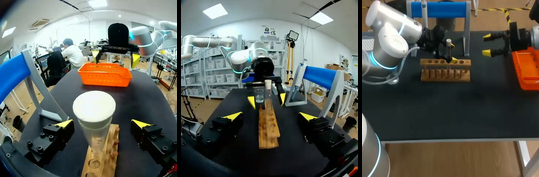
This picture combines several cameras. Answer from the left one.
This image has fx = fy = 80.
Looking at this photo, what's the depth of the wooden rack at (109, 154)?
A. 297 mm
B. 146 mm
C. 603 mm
B
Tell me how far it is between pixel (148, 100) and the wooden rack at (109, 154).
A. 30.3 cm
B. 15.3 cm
A
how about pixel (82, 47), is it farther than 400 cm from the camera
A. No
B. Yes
A
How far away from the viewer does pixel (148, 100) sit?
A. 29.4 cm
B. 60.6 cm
A
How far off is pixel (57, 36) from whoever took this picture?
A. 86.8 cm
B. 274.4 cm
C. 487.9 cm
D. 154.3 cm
C
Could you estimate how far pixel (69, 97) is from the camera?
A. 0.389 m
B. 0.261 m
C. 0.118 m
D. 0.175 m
A
